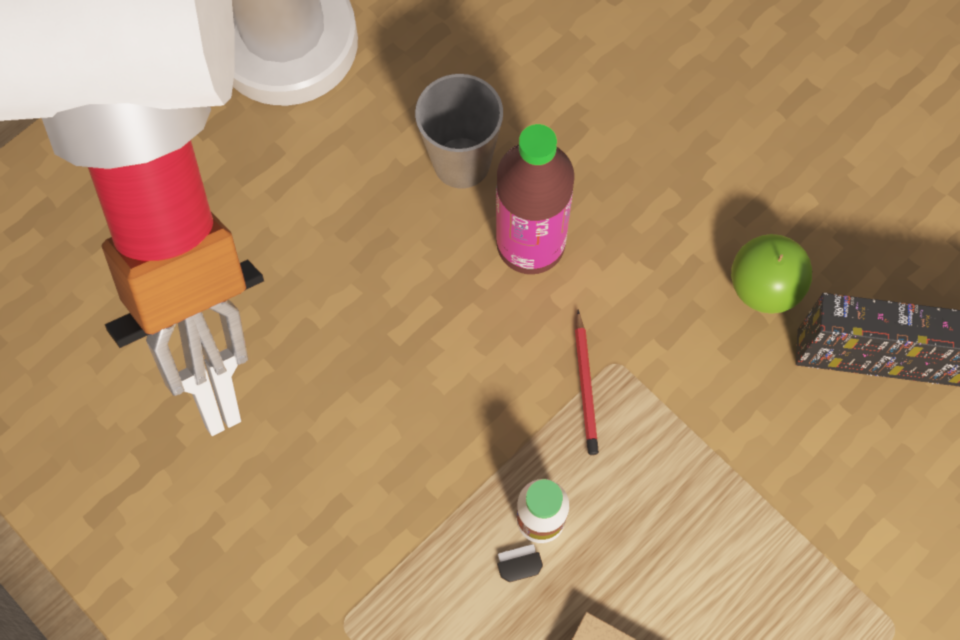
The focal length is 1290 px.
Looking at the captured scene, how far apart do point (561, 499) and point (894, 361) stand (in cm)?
32.8

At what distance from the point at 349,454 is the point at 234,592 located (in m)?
0.155

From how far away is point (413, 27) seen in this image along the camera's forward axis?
1.302 m

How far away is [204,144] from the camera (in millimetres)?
1260

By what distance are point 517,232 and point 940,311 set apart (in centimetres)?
36.6

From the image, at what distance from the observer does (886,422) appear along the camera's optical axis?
1.161m

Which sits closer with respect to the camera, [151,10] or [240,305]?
[151,10]

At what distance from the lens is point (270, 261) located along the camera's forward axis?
1218mm

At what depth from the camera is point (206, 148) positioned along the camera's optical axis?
1.259 meters

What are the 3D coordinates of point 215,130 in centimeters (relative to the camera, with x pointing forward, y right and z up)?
(126.5, -26.0, 18.6)

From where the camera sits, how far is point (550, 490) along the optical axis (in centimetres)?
105.0

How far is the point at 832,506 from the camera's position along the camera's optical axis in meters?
1.136

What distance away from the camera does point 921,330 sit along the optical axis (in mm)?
1086

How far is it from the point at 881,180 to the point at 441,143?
425 mm

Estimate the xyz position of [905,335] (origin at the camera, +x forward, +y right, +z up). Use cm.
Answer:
(108.5, 35.8, -1.3)

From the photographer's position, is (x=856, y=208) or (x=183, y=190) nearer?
(x=183, y=190)

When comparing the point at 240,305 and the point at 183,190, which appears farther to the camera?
the point at 240,305
